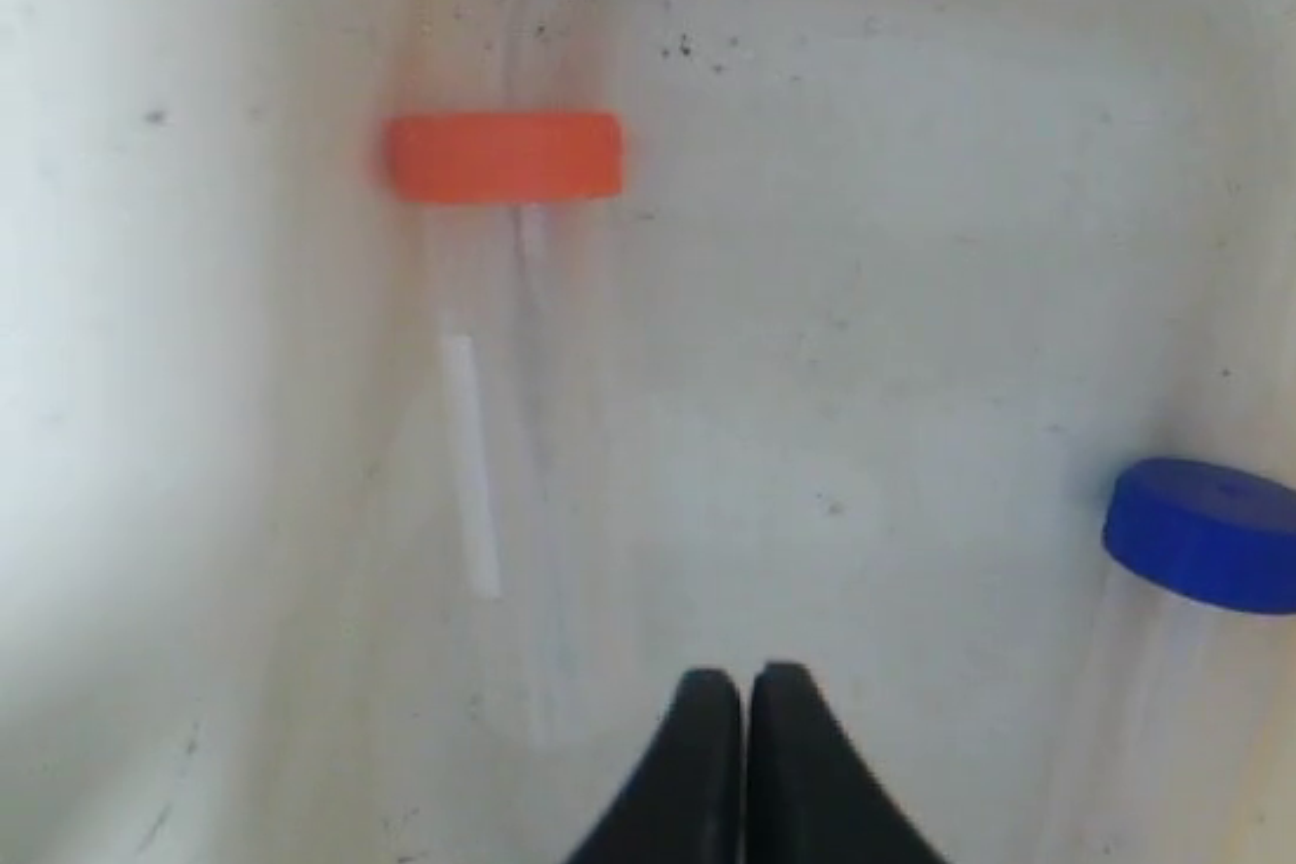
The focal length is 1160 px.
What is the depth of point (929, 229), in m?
0.20
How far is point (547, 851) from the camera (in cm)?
23.0
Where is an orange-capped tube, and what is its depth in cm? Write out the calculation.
Location: (505, 161)
Endpoints: (385, 160), (623, 155)
Apparent size = √((623 - 385)² + (160 - 155)²) = 238 px
True size ≈ 3.7 cm
Depth = focal length × true size / apparent size = 1160 × 3.7 / 238 = 18.0 cm
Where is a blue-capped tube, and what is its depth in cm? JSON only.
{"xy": [1217, 533], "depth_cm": 17.9}
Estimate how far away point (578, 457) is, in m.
0.21
